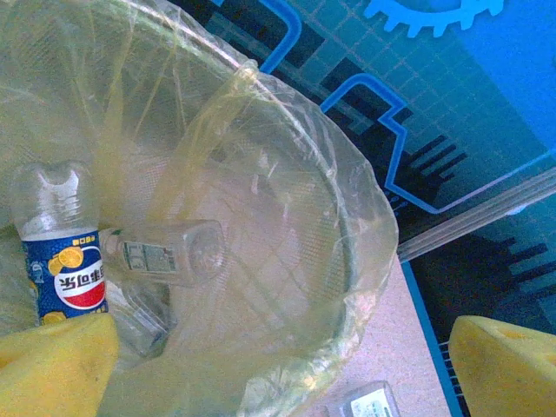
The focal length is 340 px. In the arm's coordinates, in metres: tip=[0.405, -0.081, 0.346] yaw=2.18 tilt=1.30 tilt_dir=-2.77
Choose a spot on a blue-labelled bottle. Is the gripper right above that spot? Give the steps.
Blue-labelled bottle: pixel (53, 201)
Where the gripper would land: (167, 385)
Error right in the picture ≈ -0.075 m
Error up in the picture ≈ 0.145 m
Picture right, in the arm's axes = (cos(yaw), sin(yaw)) = (cos(2.18), sin(2.18)) = (-0.572, 0.820)
Picture up, in the arm's axes = (-sin(yaw), cos(yaw)) = (-0.820, -0.572)
Move = error right × picture right + error up × picture up = -0.075 × (-0.572, 0.820) + 0.145 × (-0.820, -0.572) = (-0.076, -0.144) m
Target = tip + move = (0.405, -0.081) + (-0.076, -0.144) = (0.329, -0.225) m
Length of the move = √((-0.076)² + (-0.144)²) = 0.163 m
Lined up (within 0.02 m)? 0.163 ≥ 0.02, so no
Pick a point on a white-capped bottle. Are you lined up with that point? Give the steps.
White-capped bottle: pixel (180, 254)
Where the gripper would land: (167, 385)
Error right in the picture ≈ 0.033 m
Error up in the picture ≈ 0.136 m
Picture right, in the arm's axes = (cos(yaw), sin(yaw)) = (cos(2.18), sin(2.18)) = (-0.572, 0.820)
Picture up, in the arm's axes = (-sin(yaw), cos(yaw)) = (-0.820, -0.572)
Move = error right × picture right + error up × picture up = 0.033 × (-0.572, 0.820) + 0.136 × (-0.820, -0.572) = (-0.130, -0.051) m
Target = tip + move = (0.405, -0.081) + (-0.130, -0.051) = (0.275, -0.132) m
Length of the move = √((-0.130)² + (-0.051)²) = 0.140 m
Lined up (within 0.02 m)? 0.140 ≥ 0.02, so no
